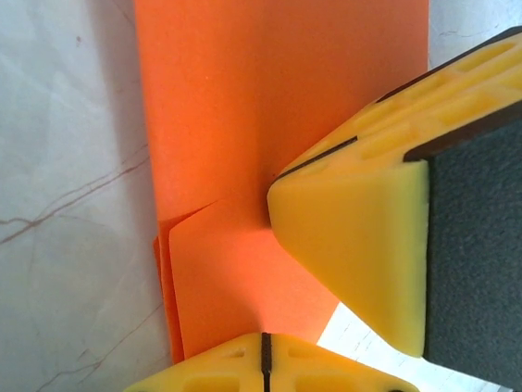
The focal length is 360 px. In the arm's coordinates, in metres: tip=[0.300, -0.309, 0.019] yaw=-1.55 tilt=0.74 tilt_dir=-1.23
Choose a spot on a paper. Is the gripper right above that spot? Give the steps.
Paper: pixel (251, 113)
Going straight down, the gripper lands at: (260, 348)
Gap right in the image ≈ -0.004 m
Gap up in the image ≈ 0.058 m
Image right, in the arm's axes = (cos(yaw), sin(yaw)) = (cos(-1.55), sin(-1.55)) = (0.021, -1.000)
Image up, in the arm's axes = (-sin(yaw), cos(yaw)) = (1.000, 0.021)
Move = gap right * image right + gap up * image up = -0.004 * (0.021, -1.000) + 0.058 * (1.000, 0.021) = (0.058, 0.005) m
Target = tip + move = (0.300, -0.309) + (0.058, 0.005) = (0.358, -0.304) m
Length of the move = sqrt(0.058^2 + 0.005^2) = 0.058 m
Lined up (within 0.02 m)? 0.058 >= 0.02, so no
